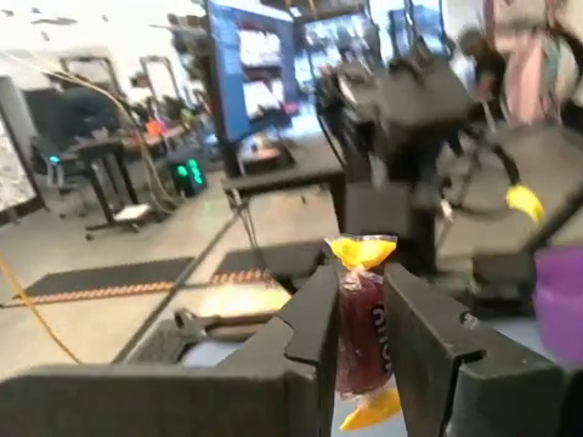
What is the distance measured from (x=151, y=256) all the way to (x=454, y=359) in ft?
13.098

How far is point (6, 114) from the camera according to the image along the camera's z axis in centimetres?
521.2

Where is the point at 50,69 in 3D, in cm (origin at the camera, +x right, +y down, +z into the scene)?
(-295.4, -183.3, 509.3)

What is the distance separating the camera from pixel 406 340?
0.265ft

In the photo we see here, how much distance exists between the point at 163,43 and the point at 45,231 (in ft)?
9.546

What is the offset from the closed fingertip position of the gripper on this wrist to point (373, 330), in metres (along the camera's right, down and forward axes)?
(0.002, 0.009, -0.007)

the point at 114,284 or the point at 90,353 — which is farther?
the point at 114,284

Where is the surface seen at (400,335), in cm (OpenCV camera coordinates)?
(2.4, 2.6, 8.5)

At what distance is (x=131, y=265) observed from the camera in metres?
3.716

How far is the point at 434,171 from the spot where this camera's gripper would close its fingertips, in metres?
0.213

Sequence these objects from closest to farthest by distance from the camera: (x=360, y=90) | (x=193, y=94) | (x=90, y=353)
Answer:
(x=360, y=90) < (x=90, y=353) < (x=193, y=94)

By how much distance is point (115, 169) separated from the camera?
15.898 ft

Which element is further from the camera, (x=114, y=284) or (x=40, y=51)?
(x=40, y=51)

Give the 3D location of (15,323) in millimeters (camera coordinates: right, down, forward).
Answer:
(-2067, 791, 3109)

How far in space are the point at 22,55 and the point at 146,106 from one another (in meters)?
1.461

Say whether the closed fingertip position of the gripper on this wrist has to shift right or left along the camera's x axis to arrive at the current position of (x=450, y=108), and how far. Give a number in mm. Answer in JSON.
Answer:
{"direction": "right", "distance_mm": 89}

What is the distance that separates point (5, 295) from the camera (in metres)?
3.655

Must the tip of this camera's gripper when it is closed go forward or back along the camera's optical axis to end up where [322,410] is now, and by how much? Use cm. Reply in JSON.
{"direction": "back", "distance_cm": 4.3}

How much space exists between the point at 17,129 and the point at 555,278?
620.4cm

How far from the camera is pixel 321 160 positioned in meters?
1.320

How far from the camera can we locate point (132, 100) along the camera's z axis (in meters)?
5.271

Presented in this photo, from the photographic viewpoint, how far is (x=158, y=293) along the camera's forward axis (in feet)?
10.083

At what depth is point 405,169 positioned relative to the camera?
30.7 cm

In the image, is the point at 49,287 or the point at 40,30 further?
the point at 40,30

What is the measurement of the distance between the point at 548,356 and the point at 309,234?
294.1 centimetres

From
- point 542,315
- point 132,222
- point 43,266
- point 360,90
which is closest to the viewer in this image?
point 360,90

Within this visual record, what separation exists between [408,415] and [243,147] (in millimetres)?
1304
